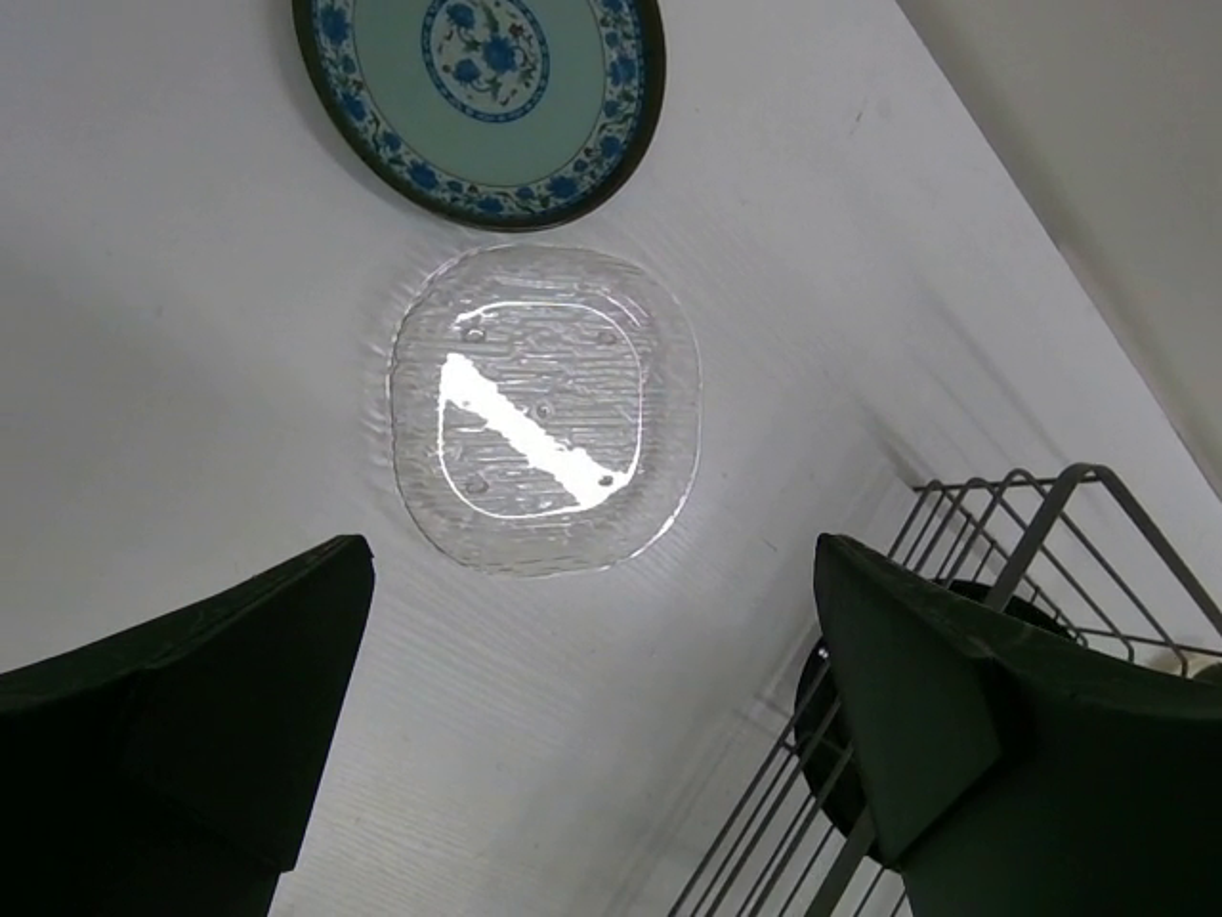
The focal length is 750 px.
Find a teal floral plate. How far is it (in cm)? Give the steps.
Pixel: (506, 113)
Opposite edges: (331, 114), (657, 114)
Size in pixels = 657 - 331 = 326 px
Real size ≈ 13.6 cm
Depth = focal length × real size / size in pixels = 750 × 13.6 / 326 = 31.3 cm
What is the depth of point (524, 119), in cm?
31.4
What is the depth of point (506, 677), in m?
0.349
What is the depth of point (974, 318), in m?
0.453
